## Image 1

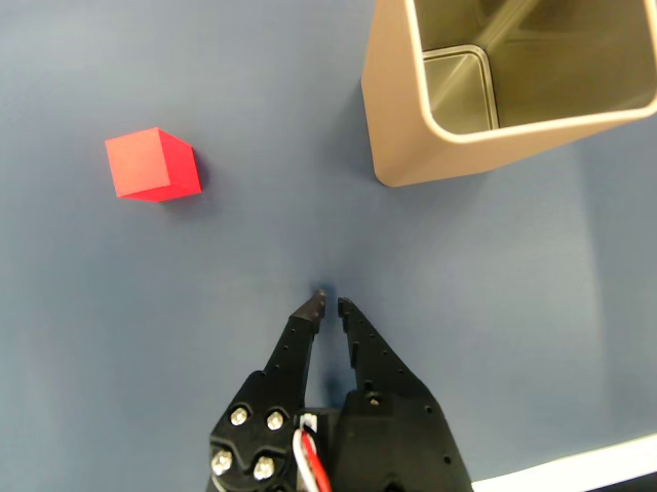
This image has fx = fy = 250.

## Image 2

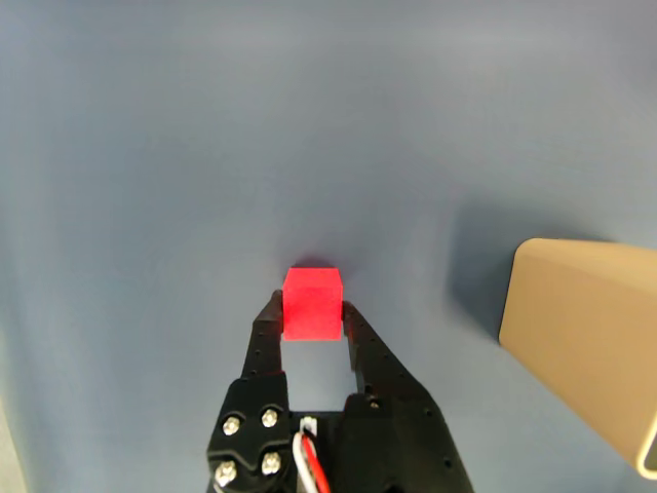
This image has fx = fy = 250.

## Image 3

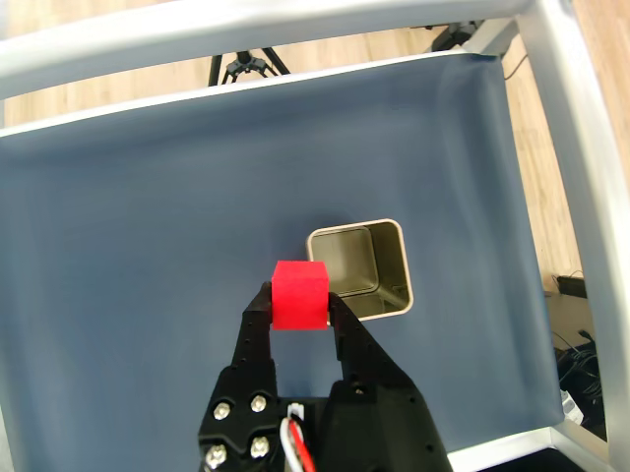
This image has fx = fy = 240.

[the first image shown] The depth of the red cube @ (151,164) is 4.7 inches.
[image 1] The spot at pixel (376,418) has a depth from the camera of 2.9 inches.
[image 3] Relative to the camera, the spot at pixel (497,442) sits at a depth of 10.3 inches.
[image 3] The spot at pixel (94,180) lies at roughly 9.7 inches from the camera.
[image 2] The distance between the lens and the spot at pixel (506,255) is 5.5 inches.
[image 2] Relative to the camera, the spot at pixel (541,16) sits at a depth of 4.6 inches.
